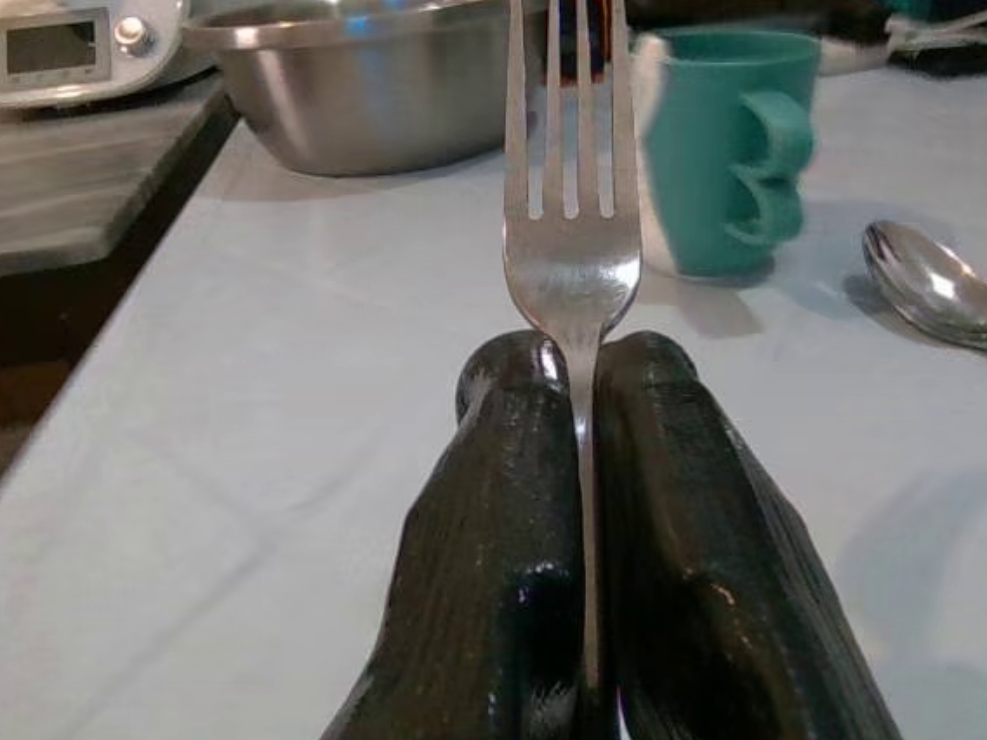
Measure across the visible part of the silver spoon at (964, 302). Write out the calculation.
True size ≈ 2.5 cm
Edge pixels: (931, 335), (984, 283)
Size in pixels = √((984 − 931)² + (335 − 283)²) = 74 px
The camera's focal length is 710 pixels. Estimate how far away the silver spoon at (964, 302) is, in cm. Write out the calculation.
Distance = focal length × true size ÷ size in pixels = 710 × 2.5 ÷ 74 = 24.0 cm
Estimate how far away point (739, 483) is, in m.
0.065
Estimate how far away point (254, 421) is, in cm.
24.2
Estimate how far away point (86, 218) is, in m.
0.447
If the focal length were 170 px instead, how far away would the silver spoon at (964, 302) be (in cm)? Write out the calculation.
Distance = focal length × true size ÷ size in pixels = 170 × 2.5 ÷ 74 = 5.7 cm
